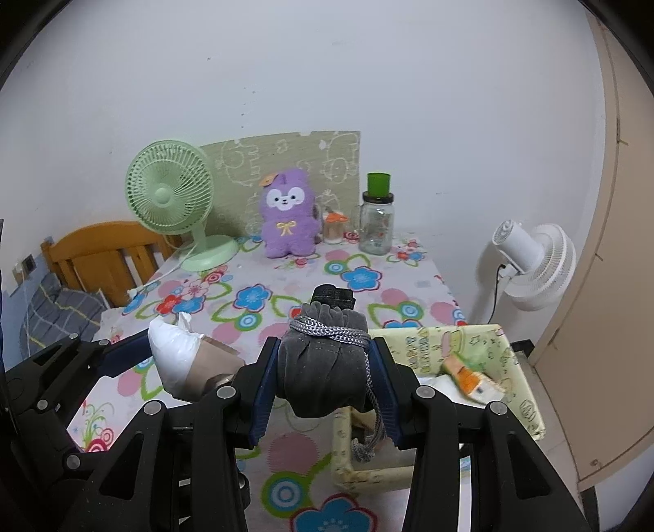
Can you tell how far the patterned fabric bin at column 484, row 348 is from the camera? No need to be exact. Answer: 10 inches
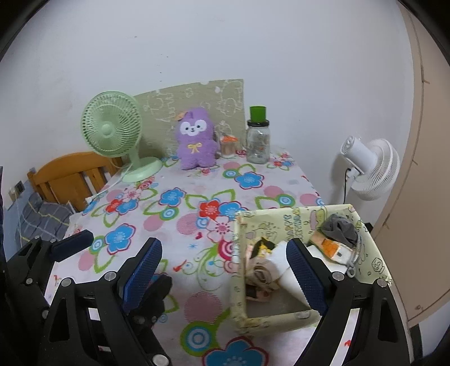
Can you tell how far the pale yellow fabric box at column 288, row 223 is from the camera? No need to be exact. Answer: 10 inches
